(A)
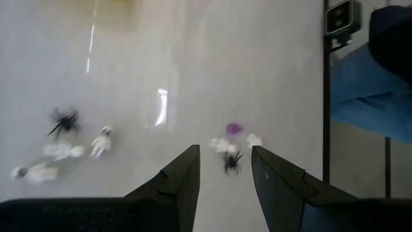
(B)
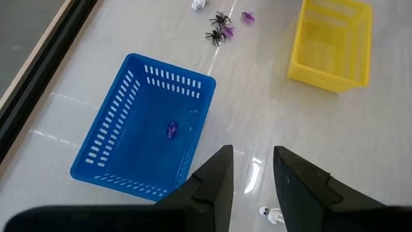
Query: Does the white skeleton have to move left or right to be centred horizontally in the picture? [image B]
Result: Left.
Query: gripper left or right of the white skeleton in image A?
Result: Right.
